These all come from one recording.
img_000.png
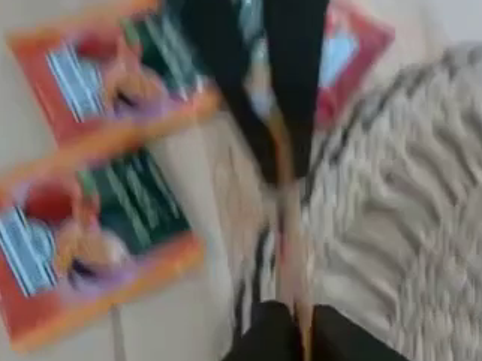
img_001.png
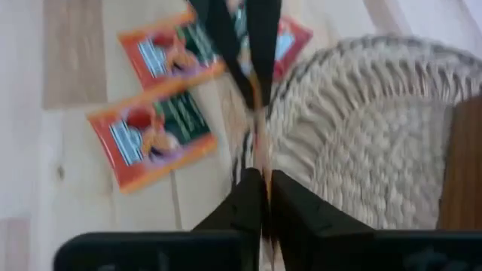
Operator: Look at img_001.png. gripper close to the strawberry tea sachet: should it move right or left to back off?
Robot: right
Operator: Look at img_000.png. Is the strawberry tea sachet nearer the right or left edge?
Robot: left
